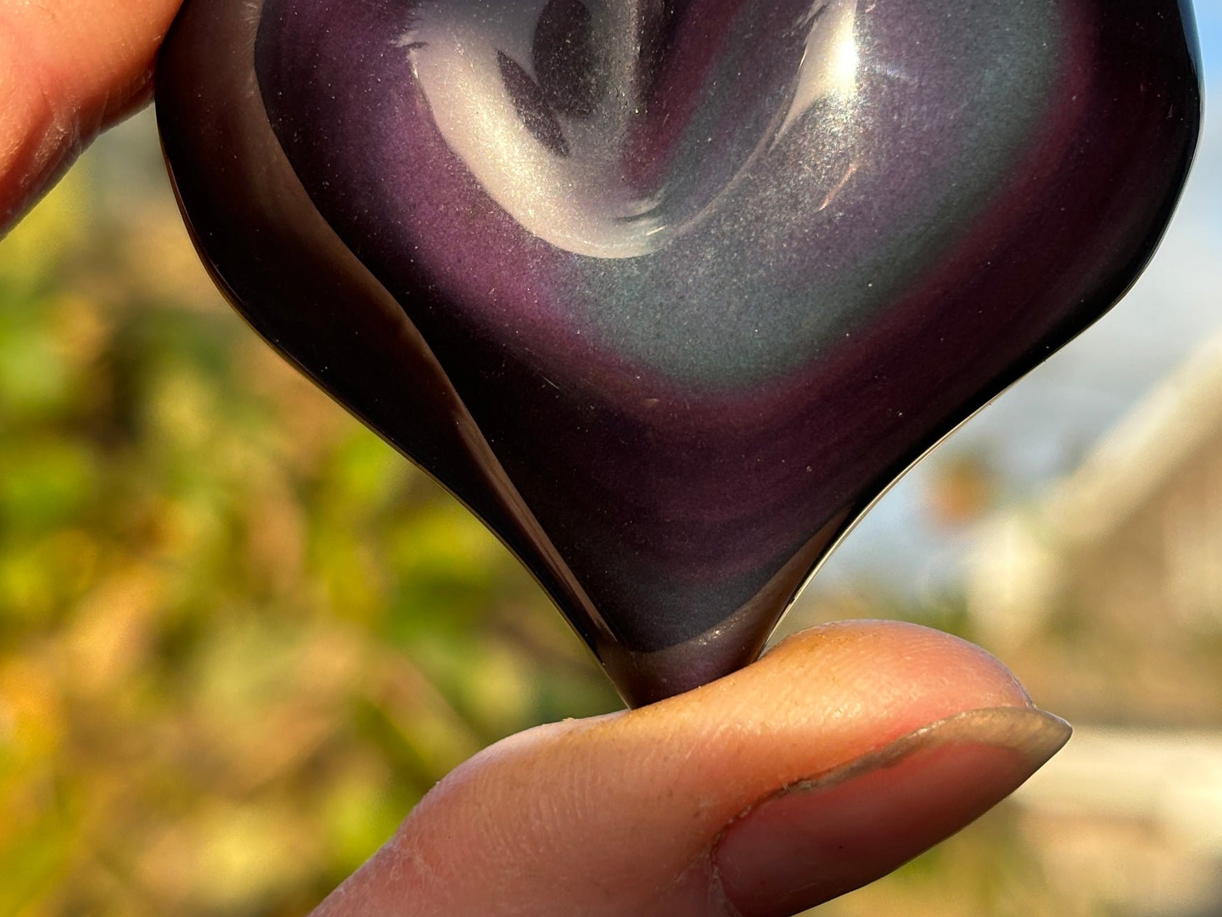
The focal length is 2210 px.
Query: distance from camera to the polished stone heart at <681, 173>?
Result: It's 0.116m away.
